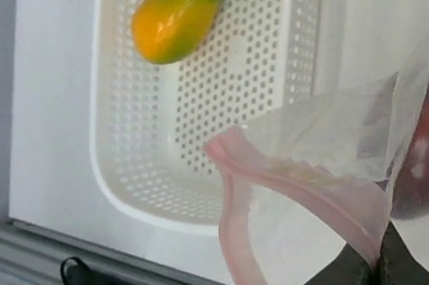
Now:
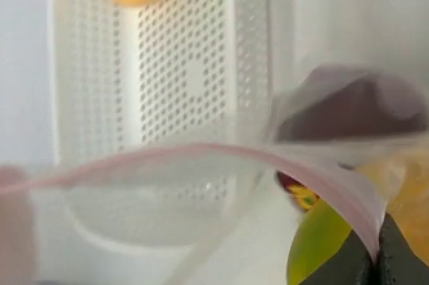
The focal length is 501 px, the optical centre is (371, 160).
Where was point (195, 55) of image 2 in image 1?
[240, 32]
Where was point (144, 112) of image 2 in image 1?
[182, 82]
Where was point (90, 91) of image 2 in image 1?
[131, 56]
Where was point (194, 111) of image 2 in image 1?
[233, 87]
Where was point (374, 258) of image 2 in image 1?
on the gripper
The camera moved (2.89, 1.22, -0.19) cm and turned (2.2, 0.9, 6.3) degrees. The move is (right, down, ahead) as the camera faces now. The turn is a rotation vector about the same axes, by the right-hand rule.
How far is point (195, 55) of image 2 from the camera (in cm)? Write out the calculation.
In image 1: (240, 32)
Lens distortion: small
Without the rotation = (240, 32) rotated by (-2.2, -0.9, -6.3) degrees = (221, 67)
Disparity in x = 221 - 195 = 26 px
Pixels from centre = 221 - 371 = -150 px
Depth = (focal length × move right - pixels from centre × move ahead) / disparity = (501 × 2.89 - (-150) × (-0.19)) / 26 = (1447.89 - 28.5) / 26 = 1419.39 / 26 = 54.6 cm
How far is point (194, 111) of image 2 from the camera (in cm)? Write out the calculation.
In image 1: (233, 87)
Lens distortion: small
Without the rotation = (233, 87) rotated by (-2.2, -0.9, -6.3) degrees = (219, 122)
Disparity in x = 219 - 194 = 25 px
Pixels from centre = 219 - 371 = -152 px
Depth = (focal length × move right - pixels from centre × move ahead) / disparity = (501 × 2.89 - (-152) × (-0.19)) / 25 = (1447.89 - 28.88) / 25 = 1419.01 / 25 = 56.8 cm
